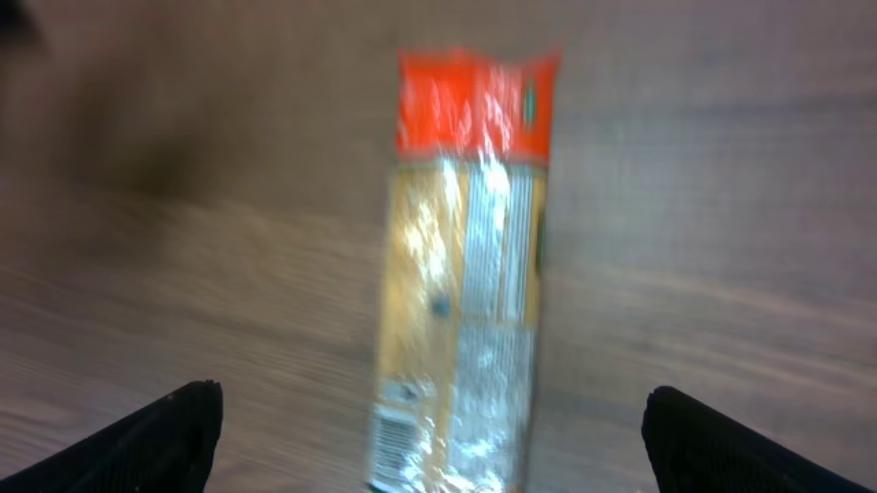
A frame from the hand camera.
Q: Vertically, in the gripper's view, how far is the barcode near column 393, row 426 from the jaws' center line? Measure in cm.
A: down 11.1
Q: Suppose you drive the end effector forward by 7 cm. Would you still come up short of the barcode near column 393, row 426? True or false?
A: true
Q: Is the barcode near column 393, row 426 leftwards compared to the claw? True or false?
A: true
